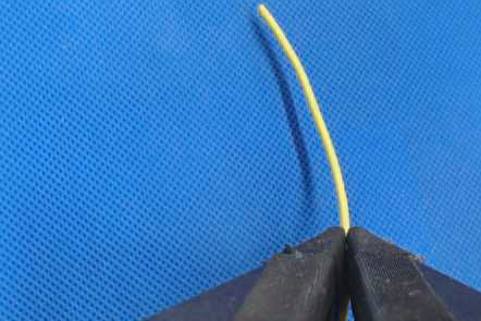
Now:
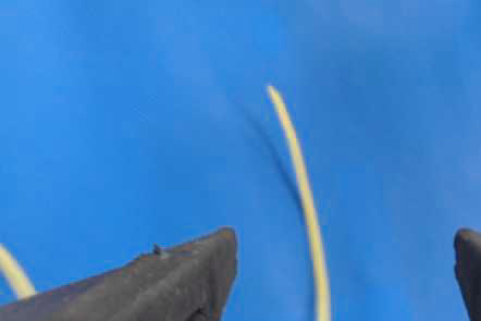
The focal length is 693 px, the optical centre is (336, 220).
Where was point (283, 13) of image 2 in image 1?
out of view
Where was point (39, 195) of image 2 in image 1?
out of view
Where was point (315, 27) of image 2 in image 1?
out of view
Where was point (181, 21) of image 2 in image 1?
out of view
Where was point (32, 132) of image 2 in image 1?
out of view
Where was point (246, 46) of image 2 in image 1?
out of view
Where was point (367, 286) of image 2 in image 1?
hidden
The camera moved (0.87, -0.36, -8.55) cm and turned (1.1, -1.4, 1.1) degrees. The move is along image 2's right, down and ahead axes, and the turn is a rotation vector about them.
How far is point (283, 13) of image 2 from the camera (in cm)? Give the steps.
In image 1: out of view, so can't triangulate
Estimated depth ~ 27.7 cm
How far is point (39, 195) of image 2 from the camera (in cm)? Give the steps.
In image 1: out of view, so can't triangulate
Estimated depth ~ 24.4 cm
